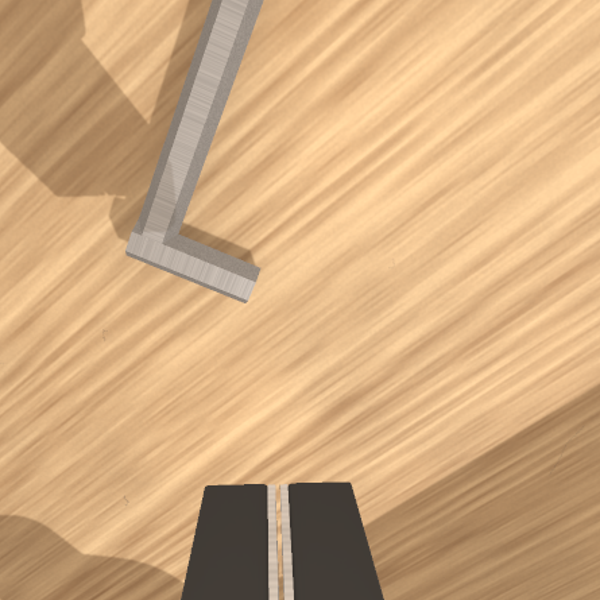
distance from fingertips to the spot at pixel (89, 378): 7.8 cm
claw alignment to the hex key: 1.6 cm to the left, 4.8 cm up
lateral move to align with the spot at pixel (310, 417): 1.0 cm to the right
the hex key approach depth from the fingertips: 5.6 cm
